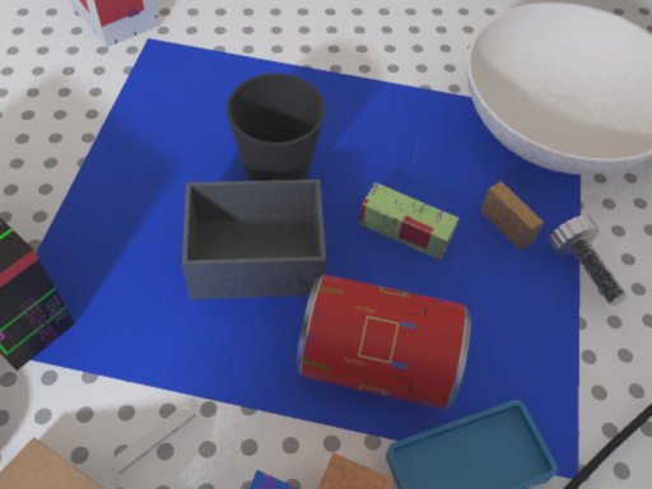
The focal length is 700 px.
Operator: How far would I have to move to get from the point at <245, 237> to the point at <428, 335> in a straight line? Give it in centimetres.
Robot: 19.1 cm.
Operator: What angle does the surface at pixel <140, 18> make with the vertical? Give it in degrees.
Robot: 0 deg.
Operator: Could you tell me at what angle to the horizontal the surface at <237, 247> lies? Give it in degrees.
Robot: 0 deg.
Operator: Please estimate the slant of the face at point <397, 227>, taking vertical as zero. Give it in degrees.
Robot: 1 deg.
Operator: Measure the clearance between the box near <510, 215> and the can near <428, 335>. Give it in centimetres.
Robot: 10.2 cm.
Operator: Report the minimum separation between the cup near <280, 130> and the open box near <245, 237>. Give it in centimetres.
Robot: 1.7 cm.
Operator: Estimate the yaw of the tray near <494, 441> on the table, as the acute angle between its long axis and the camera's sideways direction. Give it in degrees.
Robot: 20 deg.
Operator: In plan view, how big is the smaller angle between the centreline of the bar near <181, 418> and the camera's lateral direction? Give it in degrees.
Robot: 41 deg.
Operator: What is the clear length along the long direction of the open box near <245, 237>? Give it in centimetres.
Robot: 9.7 cm.
